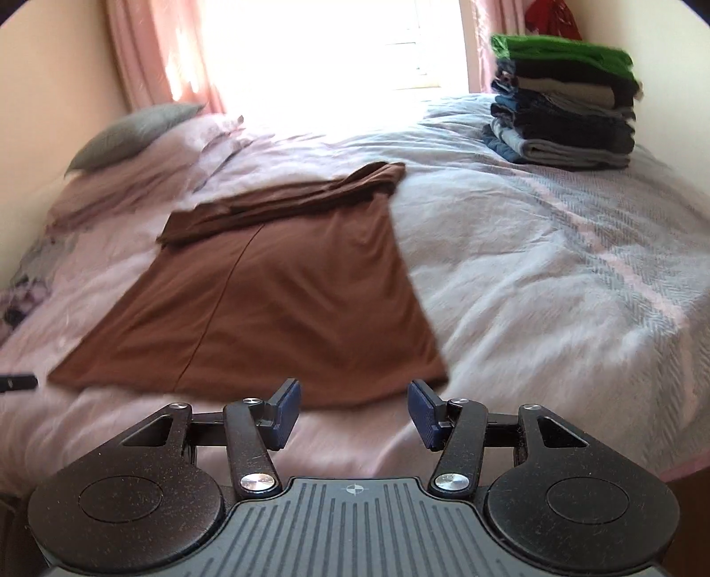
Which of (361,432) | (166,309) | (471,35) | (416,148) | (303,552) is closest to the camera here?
(303,552)

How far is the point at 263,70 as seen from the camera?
1.472 metres

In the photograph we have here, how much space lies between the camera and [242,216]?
513 millimetres

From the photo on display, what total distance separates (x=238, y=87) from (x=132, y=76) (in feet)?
2.086

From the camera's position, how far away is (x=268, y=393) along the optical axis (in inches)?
9.74

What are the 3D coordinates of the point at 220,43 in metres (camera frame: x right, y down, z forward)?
(-0.704, -1.464, 1.334)

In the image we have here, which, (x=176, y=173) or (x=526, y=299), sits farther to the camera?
(x=176, y=173)

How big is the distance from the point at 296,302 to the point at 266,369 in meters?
0.081

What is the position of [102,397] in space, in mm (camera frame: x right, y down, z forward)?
(-245, 96, 256)

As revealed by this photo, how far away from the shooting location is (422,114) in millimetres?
878

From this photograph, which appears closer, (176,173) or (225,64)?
(176,173)

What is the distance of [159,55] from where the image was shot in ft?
3.844

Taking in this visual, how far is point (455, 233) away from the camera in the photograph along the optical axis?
14.62 inches

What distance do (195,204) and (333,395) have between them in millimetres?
619

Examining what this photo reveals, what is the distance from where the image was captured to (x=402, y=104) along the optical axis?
1.064 meters

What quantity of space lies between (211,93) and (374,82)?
907 mm

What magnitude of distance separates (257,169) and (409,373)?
0.699 metres

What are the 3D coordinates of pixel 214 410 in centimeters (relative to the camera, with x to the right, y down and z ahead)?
(-10.4, 8.6, 23.8)

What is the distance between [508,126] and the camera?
0.573 m

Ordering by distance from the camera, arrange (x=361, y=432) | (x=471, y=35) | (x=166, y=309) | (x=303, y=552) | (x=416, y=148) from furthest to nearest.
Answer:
(x=471, y=35) > (x=416, y=148) > (x=166, y=309) > (x=361, y=432) > (x=303, y=552)

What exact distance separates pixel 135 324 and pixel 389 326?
300 millimetres

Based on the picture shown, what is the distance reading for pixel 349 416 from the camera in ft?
0.734

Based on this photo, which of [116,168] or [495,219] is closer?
[495,219]
